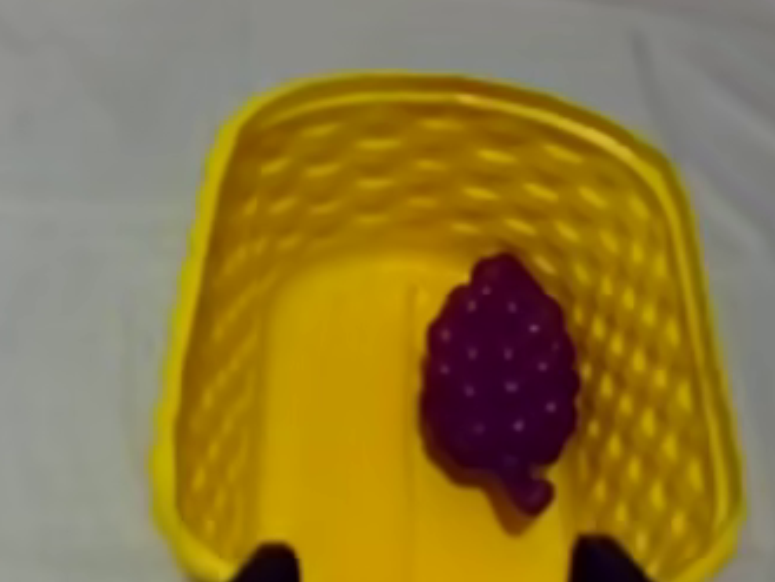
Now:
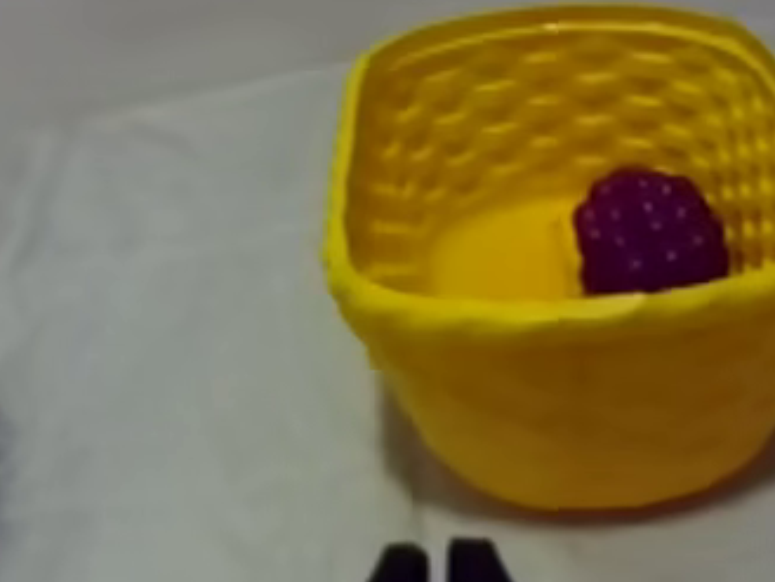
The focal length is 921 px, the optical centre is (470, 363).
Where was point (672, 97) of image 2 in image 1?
[572, 199]
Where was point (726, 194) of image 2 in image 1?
[597, 329]
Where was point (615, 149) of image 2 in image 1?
[496, 226]
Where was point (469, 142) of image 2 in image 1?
[338, 192]
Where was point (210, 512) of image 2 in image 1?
[17, 579]
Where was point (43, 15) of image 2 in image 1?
out of view
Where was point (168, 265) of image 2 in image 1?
out of view
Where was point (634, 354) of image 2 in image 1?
out of view
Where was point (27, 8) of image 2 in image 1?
out of view
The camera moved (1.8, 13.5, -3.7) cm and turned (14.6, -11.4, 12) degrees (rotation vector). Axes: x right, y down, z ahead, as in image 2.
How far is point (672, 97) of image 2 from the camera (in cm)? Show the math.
In image 1: (572, 199)
Lens distortion: too large to triangulate
Depth by eye: about 40.3 cm
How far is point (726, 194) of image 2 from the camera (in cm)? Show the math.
In image 1: (597, 329)
Lens distortion: too large to triangulate
Depth by eye: about 39.0 cm
